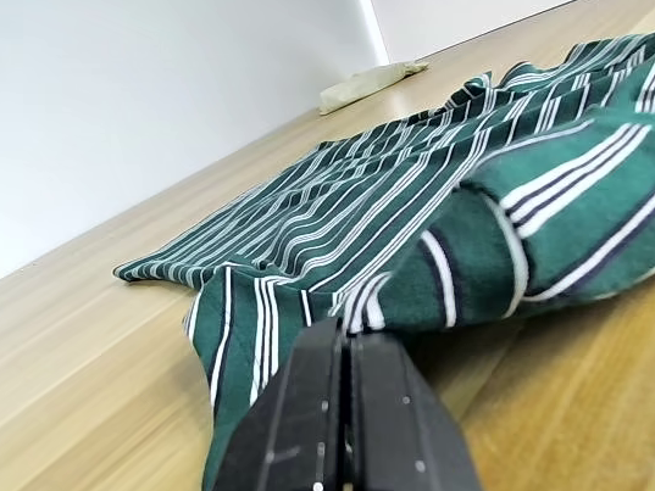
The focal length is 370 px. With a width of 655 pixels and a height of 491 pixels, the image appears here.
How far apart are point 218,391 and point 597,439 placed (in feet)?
0.356

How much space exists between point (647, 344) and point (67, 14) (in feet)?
2.446

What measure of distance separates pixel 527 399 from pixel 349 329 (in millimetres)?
57

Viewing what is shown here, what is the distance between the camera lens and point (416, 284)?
0.307ft

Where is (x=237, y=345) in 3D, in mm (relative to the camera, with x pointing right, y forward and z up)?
(-33, 135, -37)

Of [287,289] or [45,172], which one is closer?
[287,289]

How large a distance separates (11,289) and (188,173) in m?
0.332

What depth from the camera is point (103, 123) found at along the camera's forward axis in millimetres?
609

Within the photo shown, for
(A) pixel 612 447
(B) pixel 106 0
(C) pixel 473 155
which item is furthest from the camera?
(B) pixel 106 0

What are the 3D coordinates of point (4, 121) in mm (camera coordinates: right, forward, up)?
(-436, 528, 166)

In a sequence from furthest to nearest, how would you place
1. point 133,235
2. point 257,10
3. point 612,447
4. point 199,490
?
point 257,10
point 133,235
point 199,490
point 612,447

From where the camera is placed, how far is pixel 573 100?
0.228 m

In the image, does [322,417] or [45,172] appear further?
[45,172]

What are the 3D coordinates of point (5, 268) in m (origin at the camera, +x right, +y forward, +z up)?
(-0.462, 0.544, -0.035)

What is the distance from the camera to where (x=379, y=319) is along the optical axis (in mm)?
88

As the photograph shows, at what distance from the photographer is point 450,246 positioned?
9.5cm

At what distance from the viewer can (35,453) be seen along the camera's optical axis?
0.157 m

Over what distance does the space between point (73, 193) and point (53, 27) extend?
0.747 ft

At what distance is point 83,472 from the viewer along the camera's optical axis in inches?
5.37

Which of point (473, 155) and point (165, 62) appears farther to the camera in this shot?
point (165, 62)

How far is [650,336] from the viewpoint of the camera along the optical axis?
100 mm

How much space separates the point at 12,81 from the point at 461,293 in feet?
2.222

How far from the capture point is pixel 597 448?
3.20 inches
